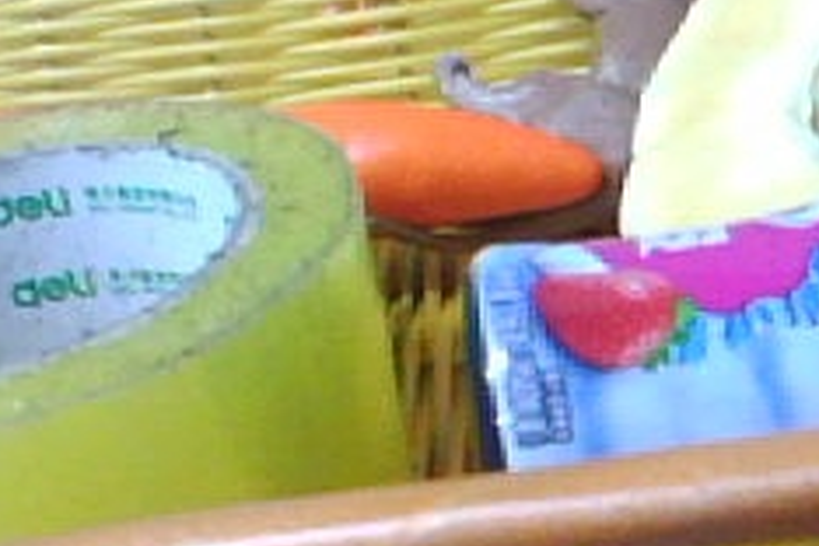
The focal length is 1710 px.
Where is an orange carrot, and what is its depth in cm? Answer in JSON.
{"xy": [439, 166], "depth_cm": 31.2}
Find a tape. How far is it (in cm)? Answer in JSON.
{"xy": [36, 323], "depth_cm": 29.1}
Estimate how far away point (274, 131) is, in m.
0.266
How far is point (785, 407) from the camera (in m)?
0.202
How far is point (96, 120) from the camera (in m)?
0.282
